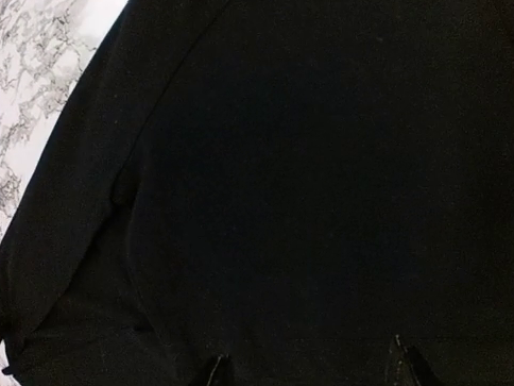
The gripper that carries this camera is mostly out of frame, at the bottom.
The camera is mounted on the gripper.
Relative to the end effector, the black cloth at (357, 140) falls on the right.
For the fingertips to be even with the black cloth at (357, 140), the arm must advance 7.8cm.
